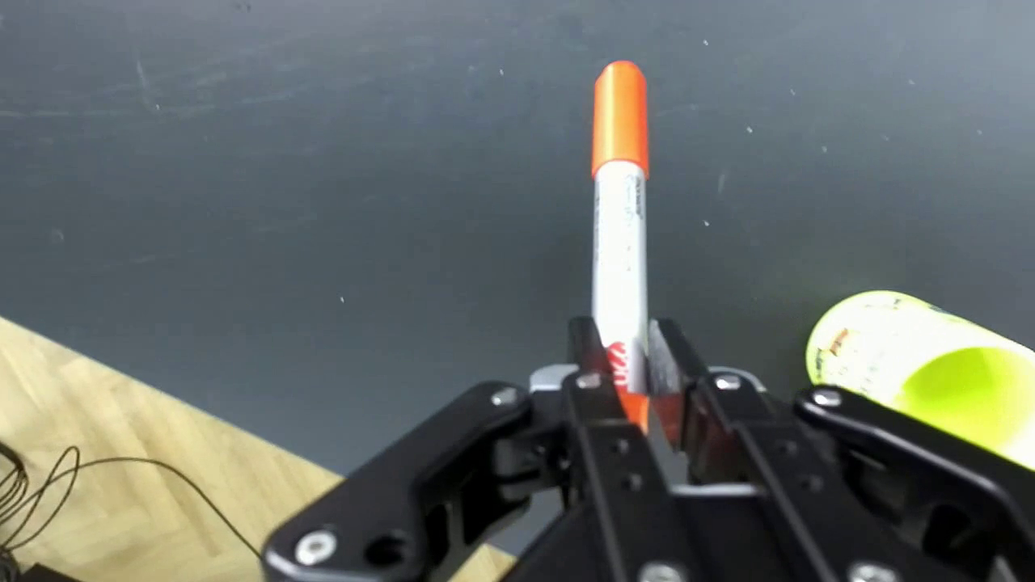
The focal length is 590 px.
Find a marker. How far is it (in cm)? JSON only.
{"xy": [619, 99], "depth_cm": 20.2}
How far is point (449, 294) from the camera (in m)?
0.40
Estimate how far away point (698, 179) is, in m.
0.36
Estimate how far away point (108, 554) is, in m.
1.51
